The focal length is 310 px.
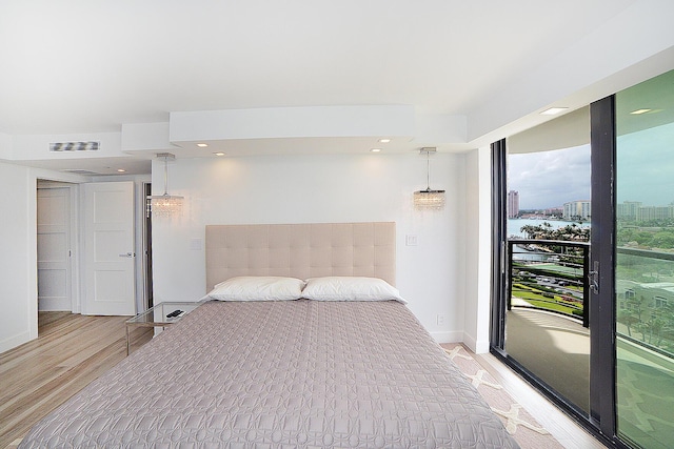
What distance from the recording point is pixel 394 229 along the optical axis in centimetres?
337

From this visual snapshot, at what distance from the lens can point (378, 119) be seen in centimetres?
273

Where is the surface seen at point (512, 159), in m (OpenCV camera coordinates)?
(2.23, -0.83, 3.97)

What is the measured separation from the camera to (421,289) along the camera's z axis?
3.48 m

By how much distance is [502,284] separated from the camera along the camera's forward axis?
320 centimetres

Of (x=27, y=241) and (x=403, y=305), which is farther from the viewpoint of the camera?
(x=27, y=241)

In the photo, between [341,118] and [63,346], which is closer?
[341,118]

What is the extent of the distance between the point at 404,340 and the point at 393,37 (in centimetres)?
172

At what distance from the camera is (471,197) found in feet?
11.0

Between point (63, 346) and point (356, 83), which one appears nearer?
point (356, 83)

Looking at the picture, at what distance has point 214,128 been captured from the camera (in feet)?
9.05

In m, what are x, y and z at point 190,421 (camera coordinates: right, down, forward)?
(-0.56, 0.75, 1.19)

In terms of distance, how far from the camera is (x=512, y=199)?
3629 mm

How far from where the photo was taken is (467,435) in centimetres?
116

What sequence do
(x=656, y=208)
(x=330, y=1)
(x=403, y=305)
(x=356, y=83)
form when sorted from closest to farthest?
(x=330, y=1)
(x=656, y=208)
(x=356, y=83)
(x=403, y=305)

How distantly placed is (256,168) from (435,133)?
1.91 metres

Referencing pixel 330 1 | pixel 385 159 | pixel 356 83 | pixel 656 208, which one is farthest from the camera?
pixel 385 159

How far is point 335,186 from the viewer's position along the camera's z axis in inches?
136

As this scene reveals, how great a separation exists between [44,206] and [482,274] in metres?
6.27

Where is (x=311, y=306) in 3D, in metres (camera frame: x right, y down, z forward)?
(-0.22, 0.69, 2.62)

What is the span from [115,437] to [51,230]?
5185mm

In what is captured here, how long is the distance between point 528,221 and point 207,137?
12.6ft

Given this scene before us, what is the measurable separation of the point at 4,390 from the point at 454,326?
4257mm
